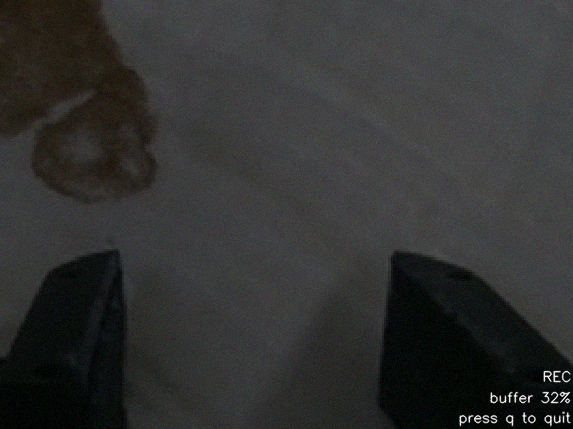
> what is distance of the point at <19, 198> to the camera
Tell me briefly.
Looks like 0.120 meters.
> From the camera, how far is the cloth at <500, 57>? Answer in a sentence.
The depth is 0.142 meters.
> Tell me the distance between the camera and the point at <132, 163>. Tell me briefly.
0.125 meters from the camera.
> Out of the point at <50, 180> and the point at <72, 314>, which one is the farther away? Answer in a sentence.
I'd go with the point at <50, 180>.
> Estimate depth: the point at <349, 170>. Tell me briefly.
Depth: 0.129 meters.
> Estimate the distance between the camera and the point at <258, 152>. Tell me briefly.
Roughly 0.129 meters.
